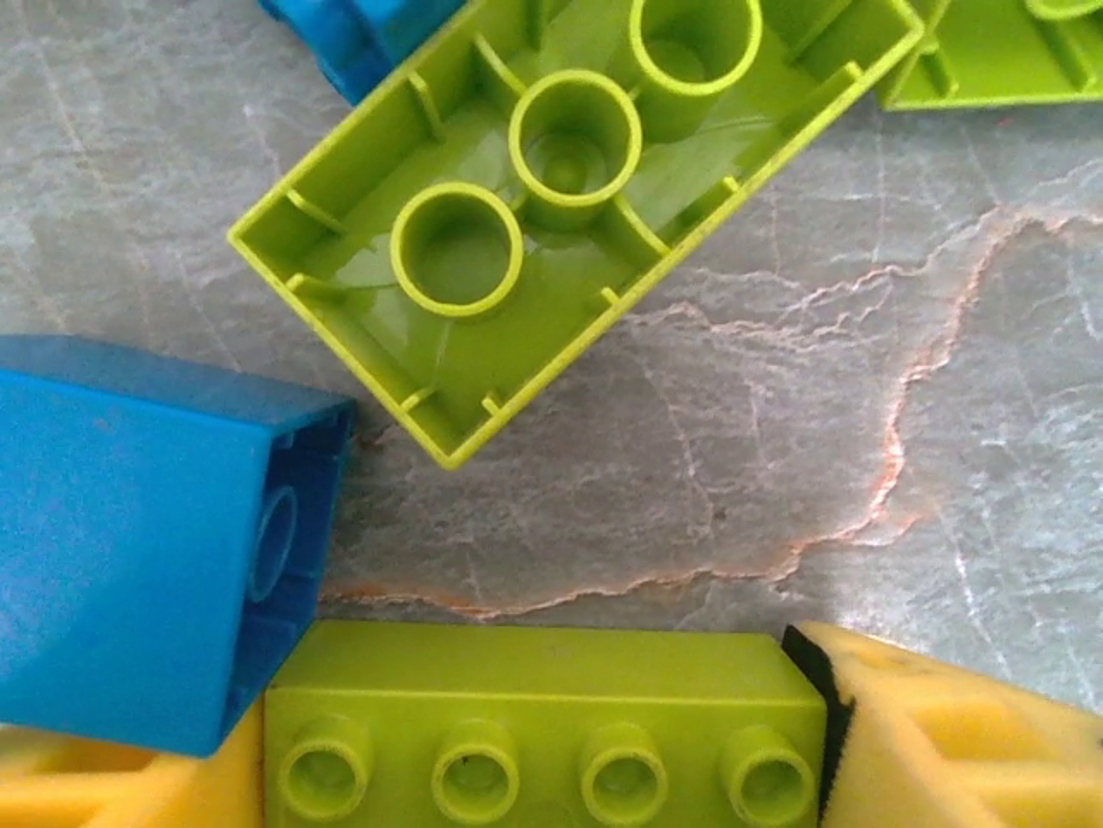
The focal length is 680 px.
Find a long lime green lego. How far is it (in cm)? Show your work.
Pixel: (423, 725)
Opposite edges: (266, 724), (824, 724)
Apparent size = 824 - 266 = 558 px
Actual size ≈ 6.2 cm
Distance = focal length × actual size / apparent size = 680 × 6.2 / 558 = 7.6 cm
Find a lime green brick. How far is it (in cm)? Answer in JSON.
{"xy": [990, 52], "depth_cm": 7.8}
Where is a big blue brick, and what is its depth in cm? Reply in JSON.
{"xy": [169, 483], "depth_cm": 5.6}
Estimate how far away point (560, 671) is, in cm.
8.0
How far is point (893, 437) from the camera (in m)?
0.093
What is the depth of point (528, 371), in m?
0.085
